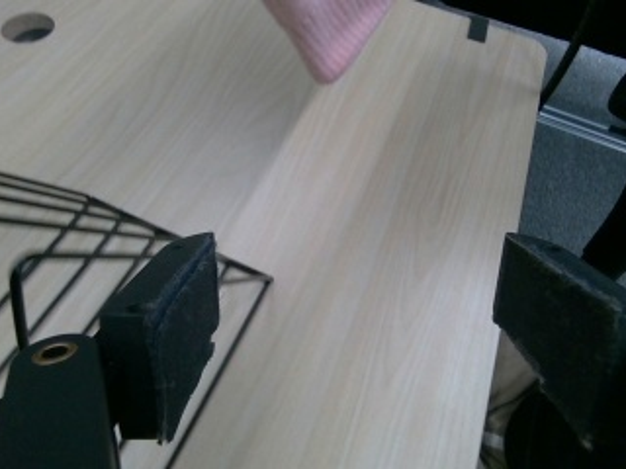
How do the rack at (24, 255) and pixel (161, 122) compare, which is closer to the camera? The rack at (24, 255).
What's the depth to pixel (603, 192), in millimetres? 1180 millimetres.
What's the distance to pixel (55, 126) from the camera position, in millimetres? 379 millimetres.
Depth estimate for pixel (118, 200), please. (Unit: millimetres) 347 millimetres.
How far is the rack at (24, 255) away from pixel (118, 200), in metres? 0.077 metres.
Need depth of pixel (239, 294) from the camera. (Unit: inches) 12.4 inches.
